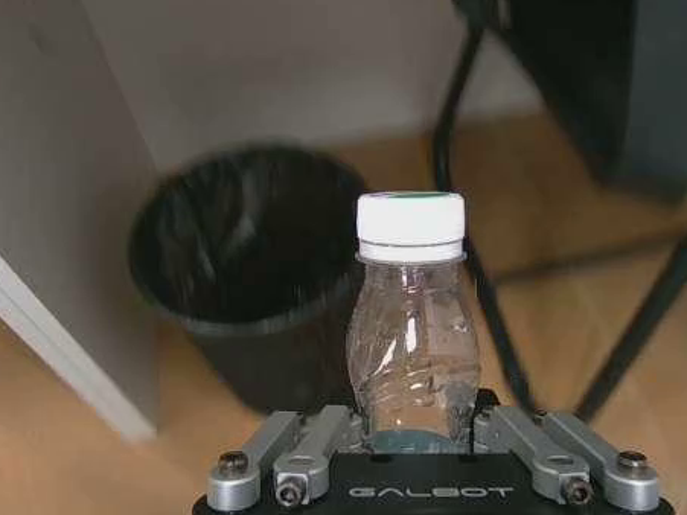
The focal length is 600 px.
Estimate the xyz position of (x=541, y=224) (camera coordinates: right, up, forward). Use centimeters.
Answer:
(32.5, 5.4, 96.0)

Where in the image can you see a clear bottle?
(413,337)

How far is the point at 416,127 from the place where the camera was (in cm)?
107.9

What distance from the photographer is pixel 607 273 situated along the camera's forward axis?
2.922 feet

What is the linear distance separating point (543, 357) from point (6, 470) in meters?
0.72

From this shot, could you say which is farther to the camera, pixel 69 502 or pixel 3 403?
pixel 3 403

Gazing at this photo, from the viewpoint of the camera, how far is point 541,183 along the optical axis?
1015mm

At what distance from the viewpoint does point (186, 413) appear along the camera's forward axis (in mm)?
815

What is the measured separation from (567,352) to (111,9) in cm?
80.3

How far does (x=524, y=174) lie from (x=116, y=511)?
805 millimetres

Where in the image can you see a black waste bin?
[242, 268]

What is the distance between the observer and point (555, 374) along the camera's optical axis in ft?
2.57

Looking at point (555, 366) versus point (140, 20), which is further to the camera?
point (140, 20)

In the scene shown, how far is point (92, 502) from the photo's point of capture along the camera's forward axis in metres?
0.74

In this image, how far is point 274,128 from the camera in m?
1.05

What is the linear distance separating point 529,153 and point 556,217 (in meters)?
0.16

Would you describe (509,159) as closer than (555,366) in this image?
No

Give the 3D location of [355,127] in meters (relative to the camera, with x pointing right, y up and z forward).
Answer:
(0.024, 0.238, 1.093)

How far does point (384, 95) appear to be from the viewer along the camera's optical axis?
1037 mm
